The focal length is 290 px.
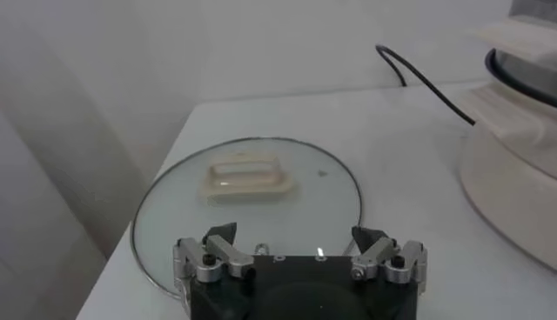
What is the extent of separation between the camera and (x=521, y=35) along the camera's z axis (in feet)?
0.689

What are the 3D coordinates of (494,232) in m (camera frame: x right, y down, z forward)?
(0.222, 0.070, 0.293)

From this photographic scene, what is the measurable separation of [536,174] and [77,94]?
0.776 metres

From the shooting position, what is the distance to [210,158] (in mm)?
443

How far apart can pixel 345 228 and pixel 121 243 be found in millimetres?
254

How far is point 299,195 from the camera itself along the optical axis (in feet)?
1.173

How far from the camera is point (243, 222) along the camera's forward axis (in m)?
0.330

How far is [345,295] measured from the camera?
0.130 metres

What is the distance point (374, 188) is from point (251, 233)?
0.543 ft

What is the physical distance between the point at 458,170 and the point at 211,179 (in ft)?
1.039

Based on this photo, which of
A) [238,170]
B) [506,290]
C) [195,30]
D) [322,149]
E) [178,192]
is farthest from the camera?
[195,30]

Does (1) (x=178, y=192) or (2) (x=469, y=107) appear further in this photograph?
(1) (x=178, y=192)

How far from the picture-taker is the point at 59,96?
62.1 centimetres

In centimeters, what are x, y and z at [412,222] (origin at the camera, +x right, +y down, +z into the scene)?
(14.7, 6.3, 31.6)

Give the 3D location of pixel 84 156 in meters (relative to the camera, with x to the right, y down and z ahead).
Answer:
(-0.484, -0.022, 0.711)

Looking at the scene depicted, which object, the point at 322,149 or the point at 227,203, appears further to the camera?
the point at 322,149

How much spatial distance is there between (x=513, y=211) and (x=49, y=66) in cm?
80.0

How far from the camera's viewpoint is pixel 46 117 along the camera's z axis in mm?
651

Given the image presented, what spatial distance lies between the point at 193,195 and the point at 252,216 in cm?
9.2

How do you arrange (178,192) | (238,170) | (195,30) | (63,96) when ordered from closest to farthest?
(238,170)
(178,192)
(195,30)
(63,96)

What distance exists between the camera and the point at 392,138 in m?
0.452

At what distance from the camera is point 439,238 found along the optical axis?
295mm
